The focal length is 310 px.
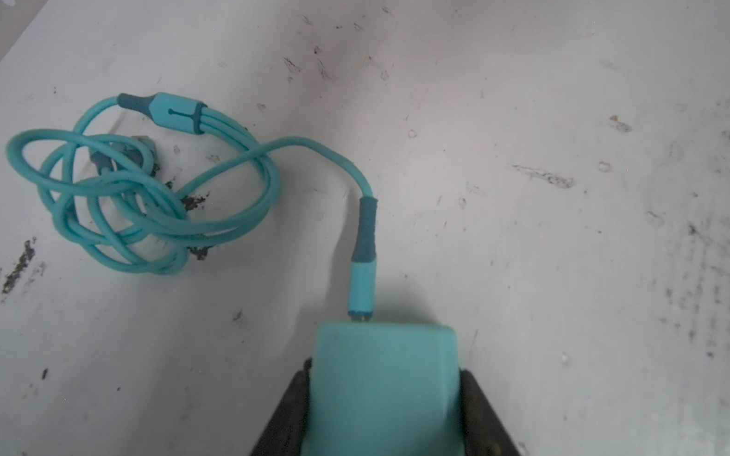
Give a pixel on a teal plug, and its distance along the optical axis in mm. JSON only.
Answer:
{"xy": [382, 398], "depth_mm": 81}

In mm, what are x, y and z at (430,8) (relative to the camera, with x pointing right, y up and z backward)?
(32, 101, -147)

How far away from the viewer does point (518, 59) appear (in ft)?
0.42

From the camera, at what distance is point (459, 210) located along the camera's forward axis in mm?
117

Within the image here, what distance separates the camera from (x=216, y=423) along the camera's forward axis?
0.12 meters

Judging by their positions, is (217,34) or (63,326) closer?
(63,326)

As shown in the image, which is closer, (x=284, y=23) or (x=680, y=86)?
(x=680, y=86)

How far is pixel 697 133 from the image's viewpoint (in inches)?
4.00

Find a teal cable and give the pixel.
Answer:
[156, 186]

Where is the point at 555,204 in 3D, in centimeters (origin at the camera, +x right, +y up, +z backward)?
(6.9, 0.8, -10.9)

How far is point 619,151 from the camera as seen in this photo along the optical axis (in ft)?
0.35

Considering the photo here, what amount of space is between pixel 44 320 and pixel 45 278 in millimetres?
20

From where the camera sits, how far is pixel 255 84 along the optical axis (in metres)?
0.16

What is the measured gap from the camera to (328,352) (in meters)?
0.09

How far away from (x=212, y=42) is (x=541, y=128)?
182 mm

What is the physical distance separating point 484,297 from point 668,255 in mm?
59

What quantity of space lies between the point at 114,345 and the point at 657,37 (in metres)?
0.25

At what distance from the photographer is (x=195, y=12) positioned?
19.2 cm

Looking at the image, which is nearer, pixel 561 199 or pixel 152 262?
pixel 561 199
